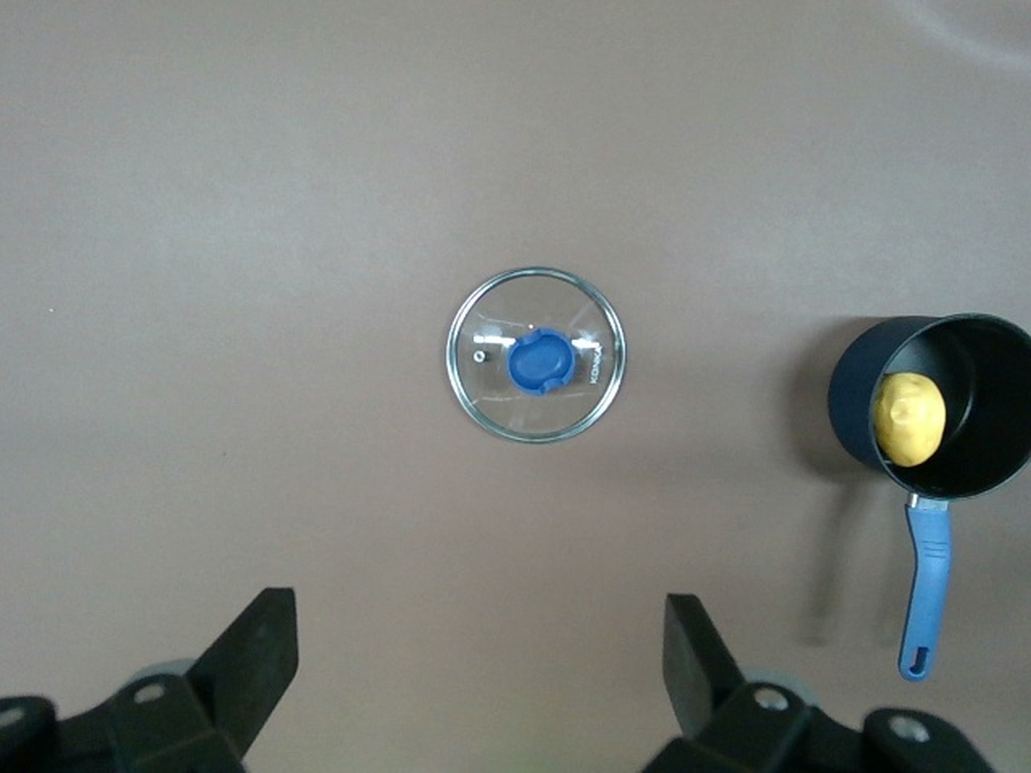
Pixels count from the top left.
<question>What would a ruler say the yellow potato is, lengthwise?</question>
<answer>87 millimeters.</answer>
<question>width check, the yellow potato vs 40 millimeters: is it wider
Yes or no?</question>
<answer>Yes.</answer>
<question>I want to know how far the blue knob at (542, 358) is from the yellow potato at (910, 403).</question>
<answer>337 millimeters.</answer>
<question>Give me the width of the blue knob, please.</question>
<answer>64 millimeters.</answer>
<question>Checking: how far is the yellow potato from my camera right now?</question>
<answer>561 millimeters.</answer>
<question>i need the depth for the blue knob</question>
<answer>569 millimeters.</answer>
